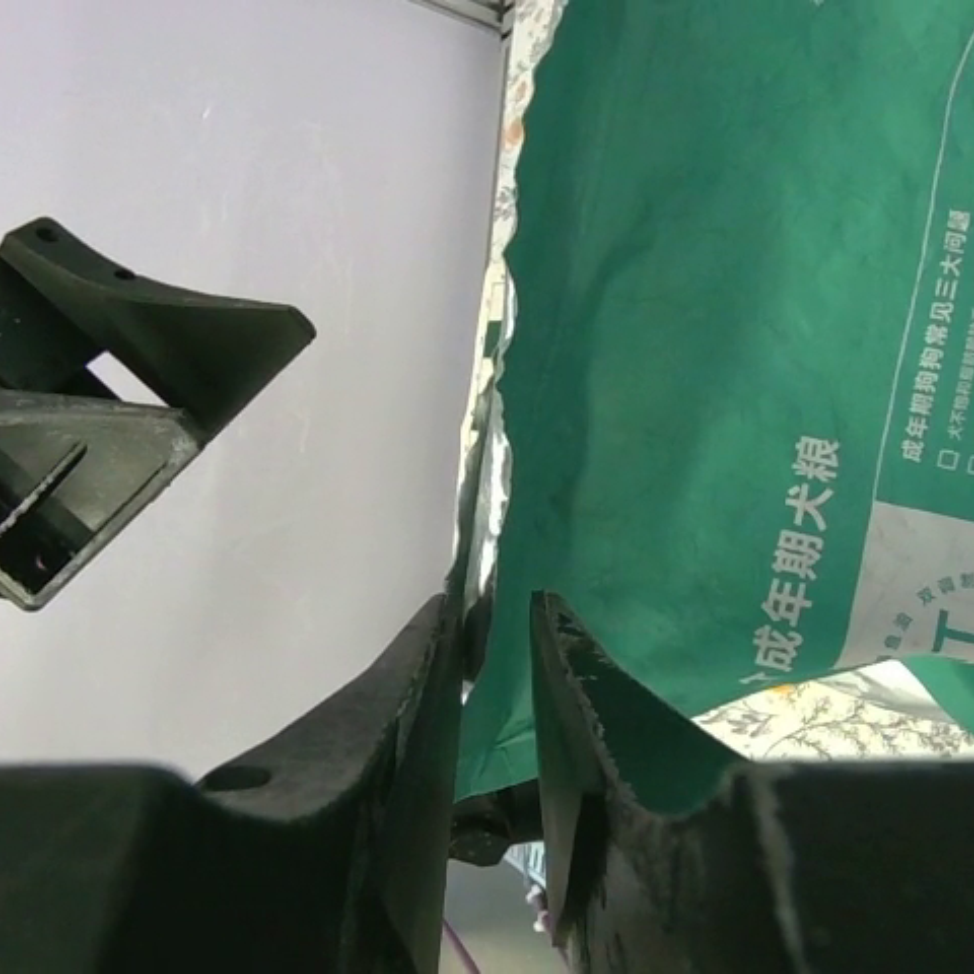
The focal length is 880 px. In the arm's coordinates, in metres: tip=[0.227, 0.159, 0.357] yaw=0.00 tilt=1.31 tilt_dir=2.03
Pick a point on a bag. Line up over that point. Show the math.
Bag: at (926, 386)
Spot straight below the gripper: (496, 604)
Offset right in the image ≈ 0.047 m
Offset up in the image ≈ 0.034 m
Image right, in the arm's axes = (cos(yaw), sin(yaw)) = (cos(0.00), sin(0.00)) = (1.000, 0.000)
Image up, in the arm's axes = (-sin(yaw), cos(yaw)) = (0.000, 1.000)
Move = offset right × image right + offset up × image up = 0.047 × (1.000, 0.000) + 0.034 × (0.000, 1.000) = (0.047, 0.034) m
New position = tip + move = (0.227, 0.159) + (0.047, 0.034) = (0.274, 0.193) m
Length of the move = √(0.047² + 0.034²) = 0.058 m
Already lined up (within 0.02 m)? 0.058 ≥ 0.02, so no
